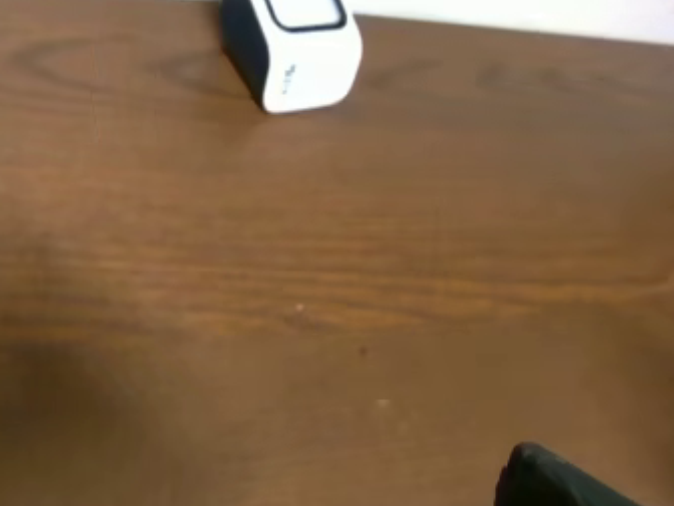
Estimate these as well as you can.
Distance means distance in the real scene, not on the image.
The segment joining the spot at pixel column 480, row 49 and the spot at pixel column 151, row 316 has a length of 48.3 cm.
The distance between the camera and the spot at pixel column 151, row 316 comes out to 37.9 cm.
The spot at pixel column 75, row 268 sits 37.7 cm from the camera.
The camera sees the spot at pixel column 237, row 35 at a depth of 52.2 cm.
